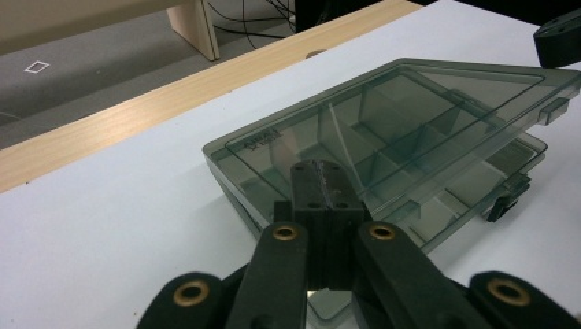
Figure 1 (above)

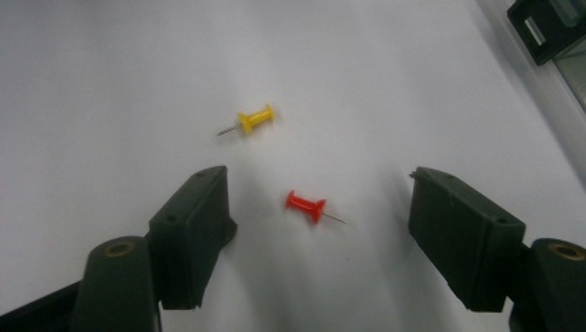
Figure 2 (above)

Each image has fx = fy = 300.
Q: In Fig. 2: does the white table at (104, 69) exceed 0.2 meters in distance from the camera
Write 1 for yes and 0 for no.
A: 0
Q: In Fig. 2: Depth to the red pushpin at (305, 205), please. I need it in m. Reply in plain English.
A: Somewhere near 0.107 meters.
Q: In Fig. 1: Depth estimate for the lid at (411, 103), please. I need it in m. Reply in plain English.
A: About 0.248 meters.
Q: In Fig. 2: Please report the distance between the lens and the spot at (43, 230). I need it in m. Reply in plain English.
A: 0.106 meters or so.
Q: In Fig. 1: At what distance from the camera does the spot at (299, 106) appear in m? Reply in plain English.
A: The camera is 0.242 meters from the spot at (299, 106).
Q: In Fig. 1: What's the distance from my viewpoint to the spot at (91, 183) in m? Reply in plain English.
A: 0.249 meters from the camera.
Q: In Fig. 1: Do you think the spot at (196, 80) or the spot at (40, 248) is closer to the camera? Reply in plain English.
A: Closer: the spot at (40, 248)
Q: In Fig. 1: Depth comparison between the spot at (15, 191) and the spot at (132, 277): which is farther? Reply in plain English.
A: The spot at (15, 191) is further away.
